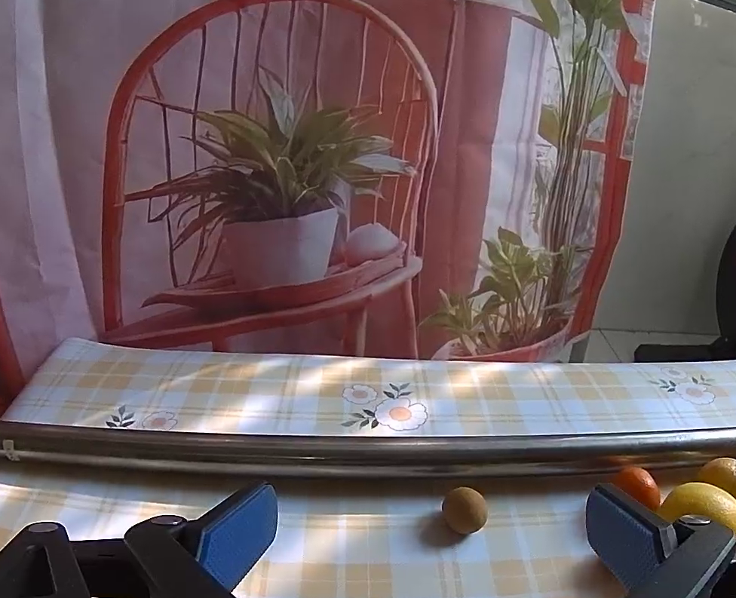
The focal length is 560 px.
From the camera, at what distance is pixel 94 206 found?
1.642ft

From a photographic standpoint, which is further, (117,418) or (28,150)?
(28,150)

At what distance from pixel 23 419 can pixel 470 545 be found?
356mm

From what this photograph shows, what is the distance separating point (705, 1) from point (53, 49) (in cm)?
148.2

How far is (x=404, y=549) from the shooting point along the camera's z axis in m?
0.297

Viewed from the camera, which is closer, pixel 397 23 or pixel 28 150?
pixel 28 150

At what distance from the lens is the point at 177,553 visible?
85 millimetres

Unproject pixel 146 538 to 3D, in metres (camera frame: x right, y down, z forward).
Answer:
(-0.041, 0.042, 0.090)

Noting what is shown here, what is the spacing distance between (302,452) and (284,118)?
1.230 feet

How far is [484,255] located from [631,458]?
54.6cm

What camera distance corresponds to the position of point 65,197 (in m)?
0.478

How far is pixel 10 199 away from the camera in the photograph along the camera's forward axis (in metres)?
0.442

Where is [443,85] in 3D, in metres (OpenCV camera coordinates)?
(0.089, -0.271, 0.674)

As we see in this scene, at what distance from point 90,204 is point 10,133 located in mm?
112

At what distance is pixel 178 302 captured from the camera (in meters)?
0.596

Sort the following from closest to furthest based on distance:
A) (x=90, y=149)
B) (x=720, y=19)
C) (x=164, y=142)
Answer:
(x=90, y=149)
(x=164, y=142)
(x=720, y=19)

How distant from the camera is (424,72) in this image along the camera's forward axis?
0.650m

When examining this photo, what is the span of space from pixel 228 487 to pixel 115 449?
0.081 metres

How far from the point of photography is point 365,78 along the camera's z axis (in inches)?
23.94

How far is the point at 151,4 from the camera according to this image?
0.445 m

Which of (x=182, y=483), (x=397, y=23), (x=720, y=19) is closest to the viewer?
(x=182, y=483)

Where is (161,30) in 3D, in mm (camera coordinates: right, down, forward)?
(-197, -253, 462)

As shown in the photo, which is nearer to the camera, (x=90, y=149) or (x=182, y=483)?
(x=182, y=483)
